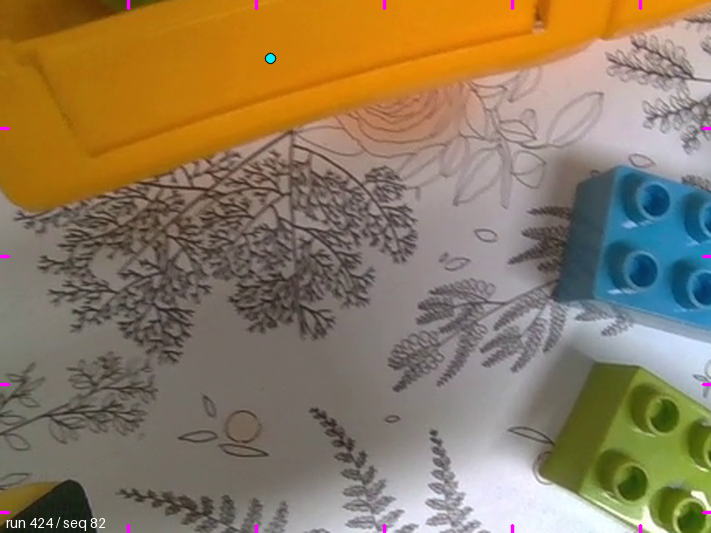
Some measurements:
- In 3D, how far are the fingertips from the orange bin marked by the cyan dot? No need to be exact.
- about 8 cm
